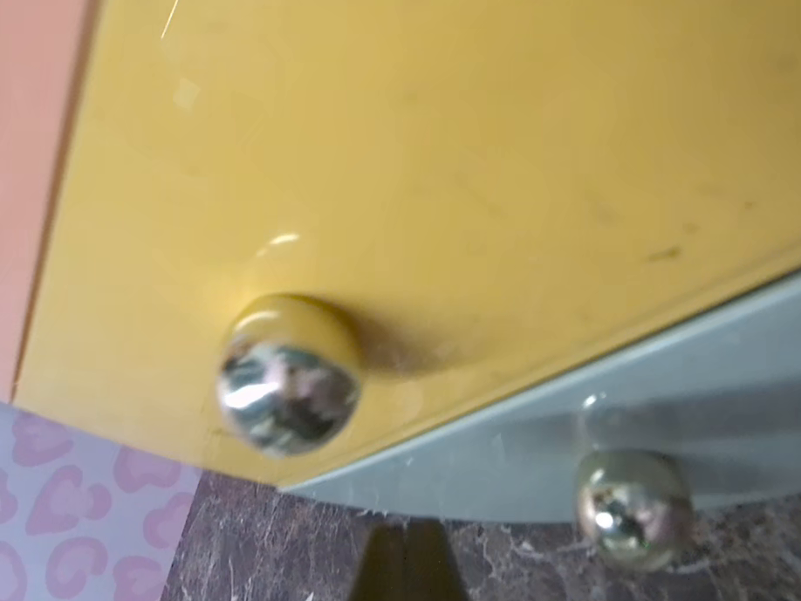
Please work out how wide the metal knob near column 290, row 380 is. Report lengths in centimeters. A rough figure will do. 2 centimeters or so.
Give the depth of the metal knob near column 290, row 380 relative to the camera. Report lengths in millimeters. Approximately 80 millimeters.
